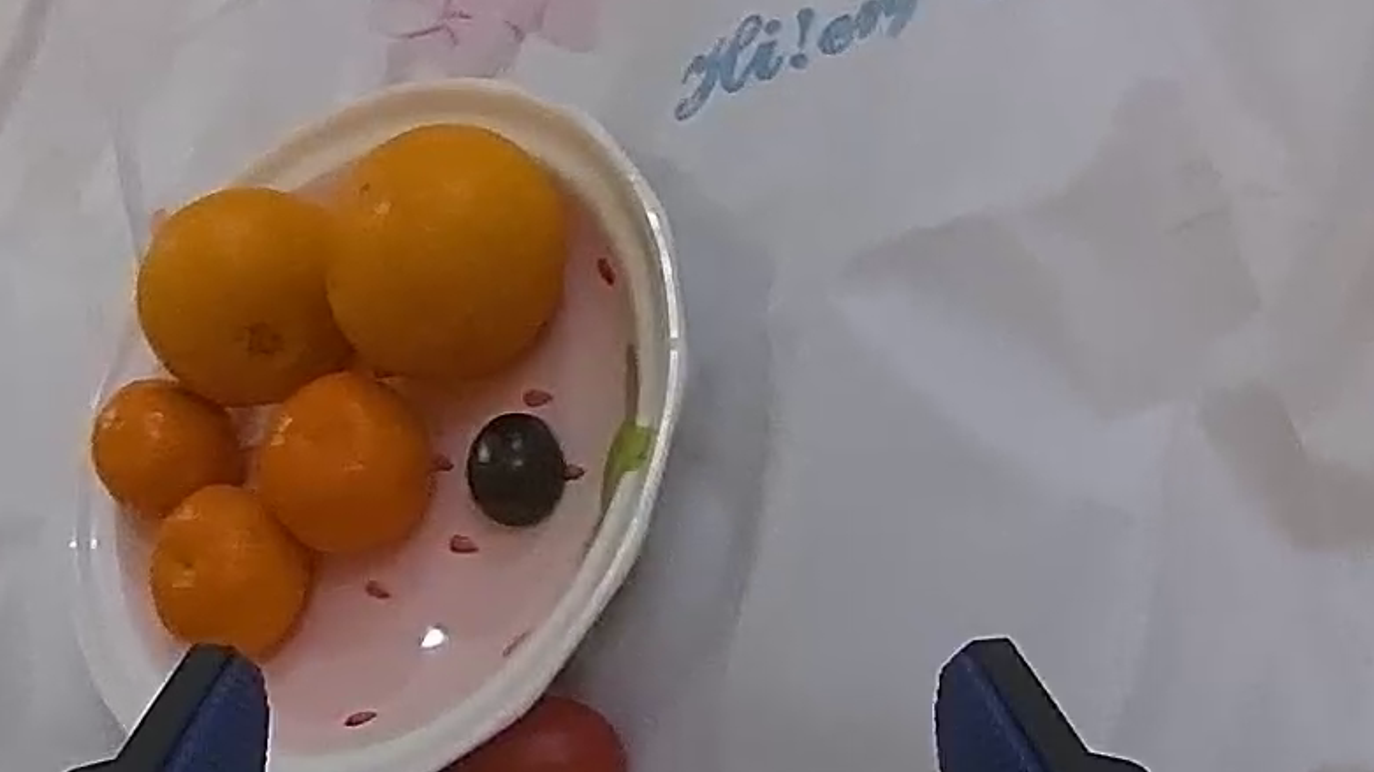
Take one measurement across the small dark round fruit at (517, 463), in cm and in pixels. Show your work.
Actual span ≈ 2.7 cm
Opposite edges: (517, 412), (517, 526)
Apparent span = 526 - 412 = 114 px
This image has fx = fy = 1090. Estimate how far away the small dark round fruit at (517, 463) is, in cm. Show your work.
Depth = focal length * actual span / apparent span = 1090 * 2.7 / 114 = 25.8 cm
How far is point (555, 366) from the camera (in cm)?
26.8
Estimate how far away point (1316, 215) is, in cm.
17.9
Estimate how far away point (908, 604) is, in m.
0.193
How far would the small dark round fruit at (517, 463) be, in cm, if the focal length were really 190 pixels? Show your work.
Depth = focal length * actual span / apparent span = 190 * 2.7 / 114 = 4.5 cm
